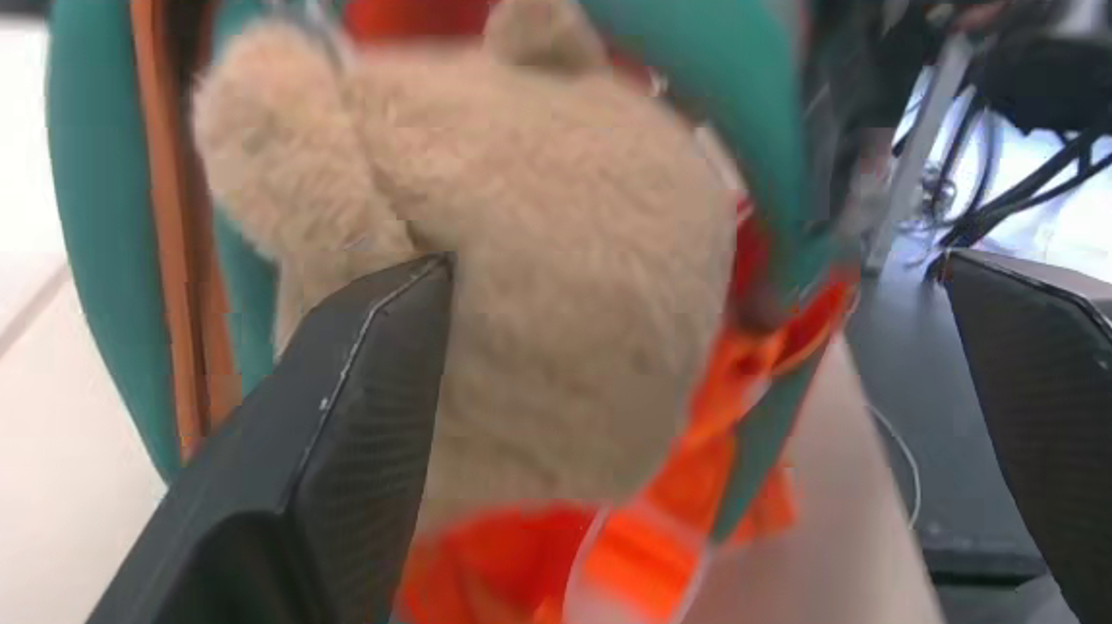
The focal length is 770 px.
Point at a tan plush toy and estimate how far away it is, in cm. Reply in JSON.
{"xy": [503, 151], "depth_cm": 10.1}
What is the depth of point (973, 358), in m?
0.10
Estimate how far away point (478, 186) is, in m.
0.10
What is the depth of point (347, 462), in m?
0.06
